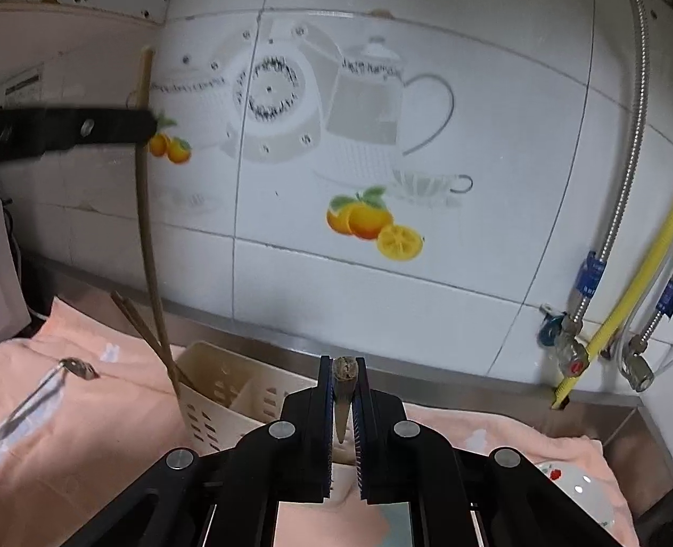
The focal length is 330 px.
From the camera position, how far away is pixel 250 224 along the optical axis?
34.1cm

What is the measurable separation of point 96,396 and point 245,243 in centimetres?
31.1

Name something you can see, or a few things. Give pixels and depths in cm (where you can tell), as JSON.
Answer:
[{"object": "small white dish", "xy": [579, 497]}, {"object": "metal spoon", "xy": [78, 367], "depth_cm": 34.8}, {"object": "peach towel", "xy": [46, 455]}]

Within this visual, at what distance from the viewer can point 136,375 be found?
38.4 cm

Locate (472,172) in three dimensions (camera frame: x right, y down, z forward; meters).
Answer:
(0.127, -0.095, 0.278)

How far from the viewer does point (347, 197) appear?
0.311 m

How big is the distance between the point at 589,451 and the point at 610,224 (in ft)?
1.095

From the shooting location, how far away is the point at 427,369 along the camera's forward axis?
373 mm

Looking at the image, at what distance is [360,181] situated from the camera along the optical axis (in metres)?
0.302

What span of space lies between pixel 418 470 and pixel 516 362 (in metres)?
0.367

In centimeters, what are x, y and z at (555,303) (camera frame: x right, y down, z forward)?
(24.9, 3.2, 31.4)

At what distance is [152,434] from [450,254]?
41.0 centimetres

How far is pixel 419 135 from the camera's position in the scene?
0.273 metres

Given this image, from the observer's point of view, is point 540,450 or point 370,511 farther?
point 540,450

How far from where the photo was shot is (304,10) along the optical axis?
236 millimetres

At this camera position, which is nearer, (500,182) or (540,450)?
(500,182)

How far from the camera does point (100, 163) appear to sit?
337 millimetres

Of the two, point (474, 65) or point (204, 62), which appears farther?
point (204, 62)
